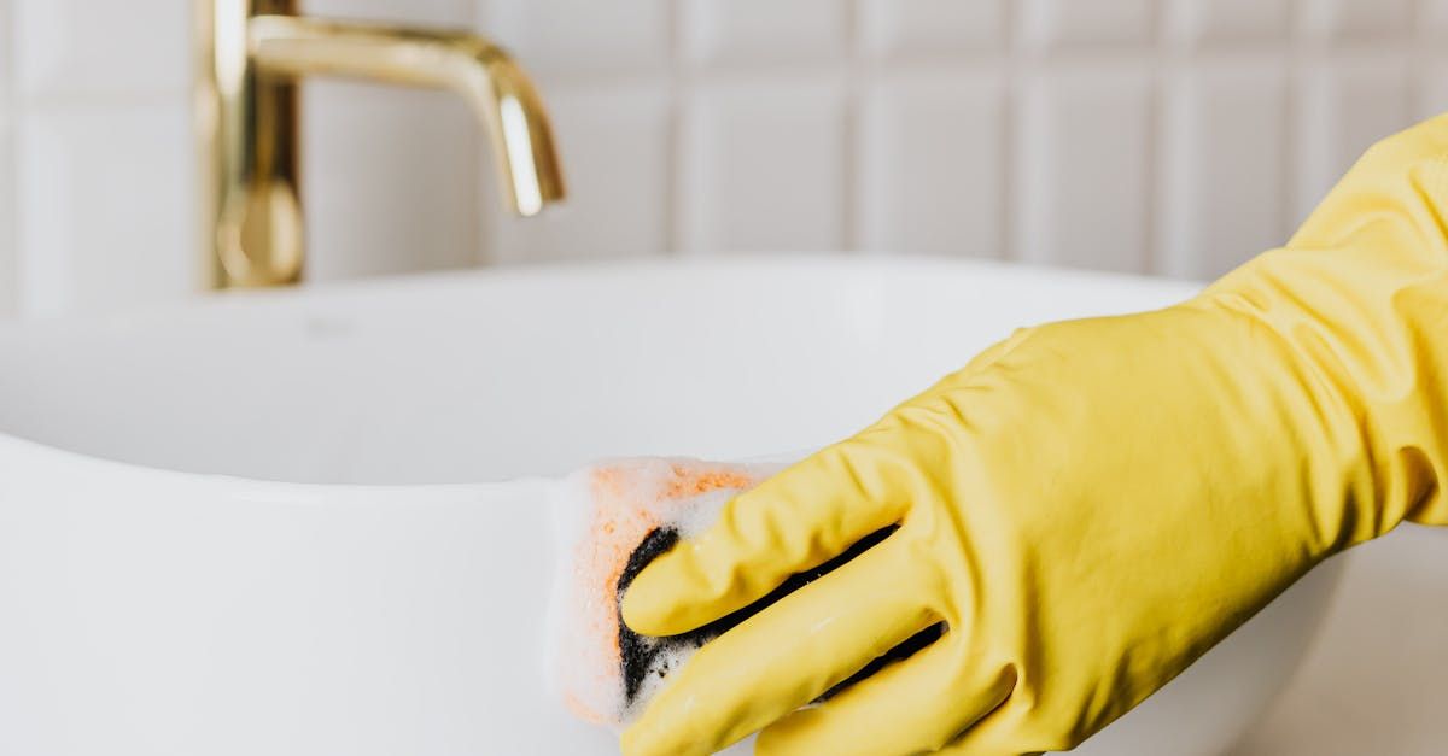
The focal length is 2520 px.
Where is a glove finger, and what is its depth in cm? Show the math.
Location: (765, 540)
Opposite edges: (625, 621), (892, 466)
Size in the image = sqrt((892 - 625)^2 + (621 - 466)^2) = 309 px
Real size ≈ 7.8 cm
Distance from the camera = focal length * real size / size in the image = 2520 * 7.8 / 309 = 63.6 cm
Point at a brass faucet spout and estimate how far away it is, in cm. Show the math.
Location: (427, 69)
Opposite edges: (256, 16), (555, 150)
Size in the image = sqrt((555 - 256)^2 + (150 - 16)^2) = 328 px
Real size ≈ 13.7 cm
Distance from the camera = focal length * real size / size in the image = 2520 * 13.7 / 328 = 105.3 cm
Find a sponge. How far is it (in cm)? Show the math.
Location: (617, 555)
Opposite edges: (553, 642), (782, 466)
Size in the image = sqrt((782 - 553)^2 + (642 - 466)^2) = 289 px
Real size ≈ 7.3 cm
Distance from the camera = focal length * real size / size in the image = 2520 * 7.3 / 289 = 63.7 cm
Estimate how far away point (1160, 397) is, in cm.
68.3
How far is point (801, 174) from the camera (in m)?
1.424
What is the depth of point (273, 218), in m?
1.092
